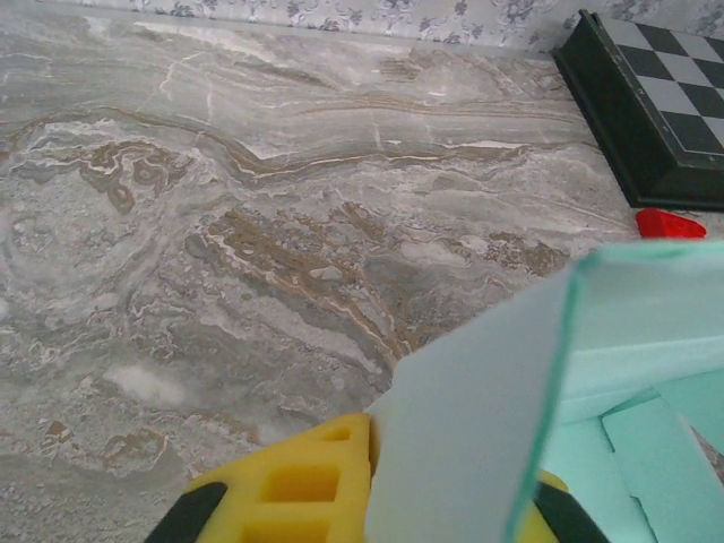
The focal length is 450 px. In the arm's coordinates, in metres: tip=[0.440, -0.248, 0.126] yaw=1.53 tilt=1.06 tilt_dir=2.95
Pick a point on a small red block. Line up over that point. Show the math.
Small red block: at (657, 223)
Where the gripper would land: (306, 501)
Gap right in the image: about 0.217 m
Gap up in the image: about 0.171 m
Image right, in the arm's axes = (cos(yaw), sin(yaw)) = (cos(1.53), sin(1.53)) = (0.041, 0.999)
Image up, in the arm's axes = (-sin(yaw), cos(yaw)) = (-0.999, 0.041)
Move = gap right * image right + gap up * image up = 0.217 * (0.041, 0.999) + 0.171 * (-0.999, 0.041) = (-0.162, 0.224) m
Target = tip + move = (0.440, -0.248) + (-0.162, 0.224) = (0.278, -0.024) m
Length of the move = sqrt((-0.162)^2 + 0.224^2) = 0.276 m
Lined up to begin with (within 0.02 m)? 0.276 >= 0.02, so no
